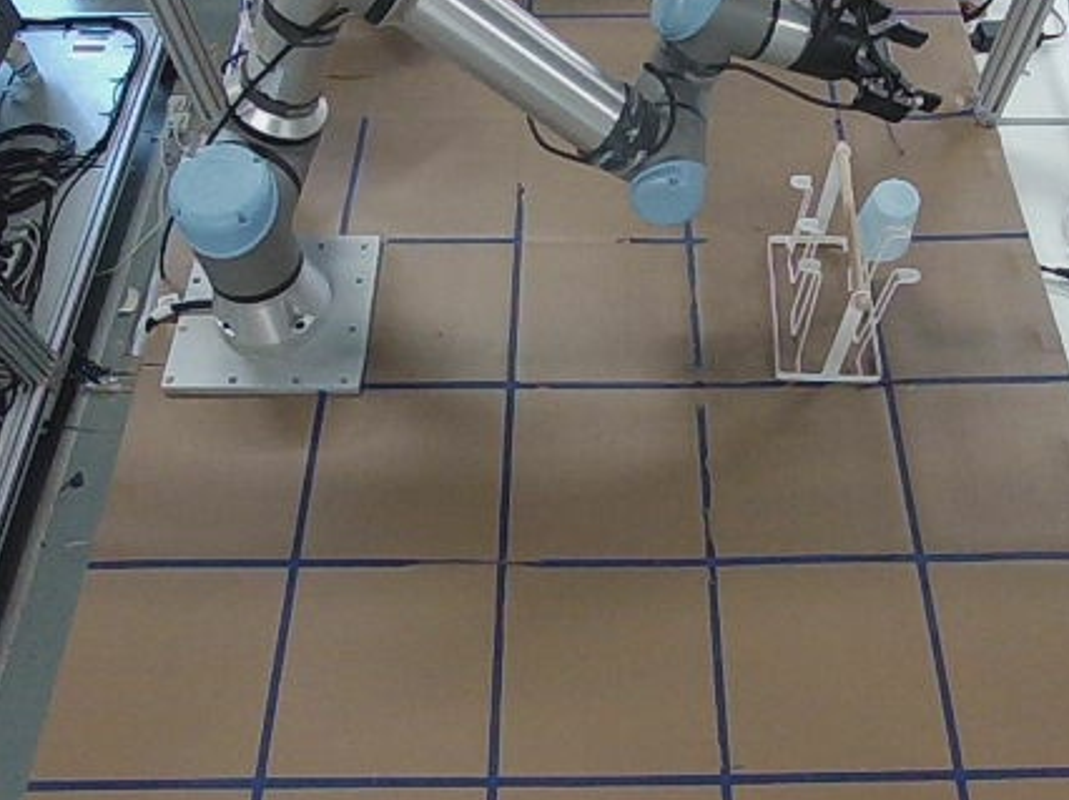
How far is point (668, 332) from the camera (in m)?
1.22
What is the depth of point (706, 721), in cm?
97.2
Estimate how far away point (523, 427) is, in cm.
115.1
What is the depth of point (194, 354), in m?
1.19
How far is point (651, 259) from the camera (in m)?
1.28
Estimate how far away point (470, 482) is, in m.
1.11
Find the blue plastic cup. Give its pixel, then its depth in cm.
(887, 216), 112.1 cm
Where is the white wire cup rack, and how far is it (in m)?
(824, 312), 1.219 m
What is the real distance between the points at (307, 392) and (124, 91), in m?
1.71
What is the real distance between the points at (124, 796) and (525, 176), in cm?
93.1
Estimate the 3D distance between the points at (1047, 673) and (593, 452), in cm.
55.8
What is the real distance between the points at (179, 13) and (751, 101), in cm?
82.4
